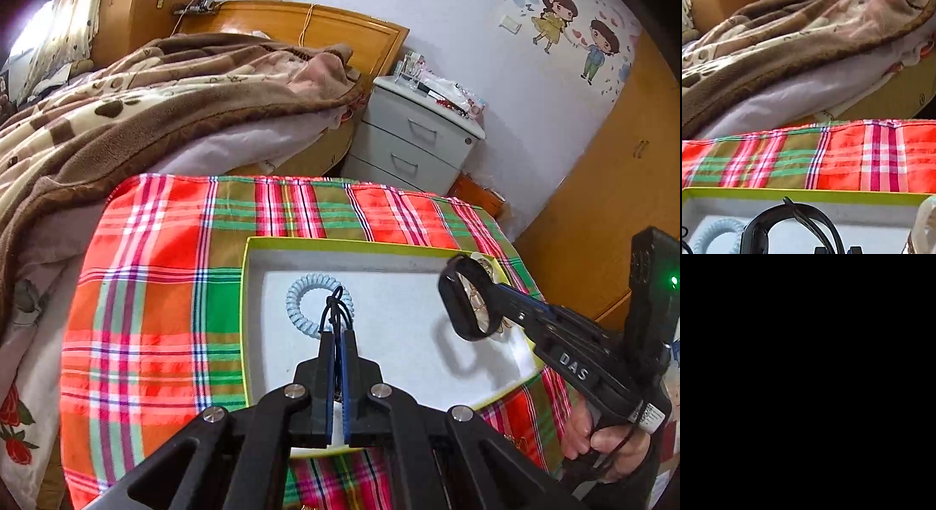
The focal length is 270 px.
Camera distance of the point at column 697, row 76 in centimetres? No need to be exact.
79
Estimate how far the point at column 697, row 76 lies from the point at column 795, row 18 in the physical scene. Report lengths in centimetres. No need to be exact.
45
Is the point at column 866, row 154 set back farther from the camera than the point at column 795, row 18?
nope
